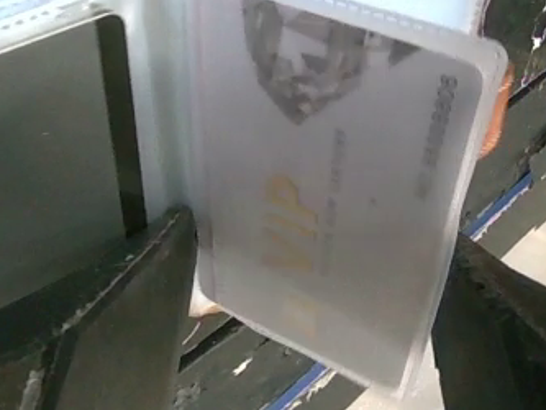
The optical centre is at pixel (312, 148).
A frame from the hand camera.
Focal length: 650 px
- Measured from the gripper fingertips, where does the white printed credit card sit? Use inches and the camera axes x forward, y left, z up, and give x, y, z.
= (-1.7, -0.3, 1.0)
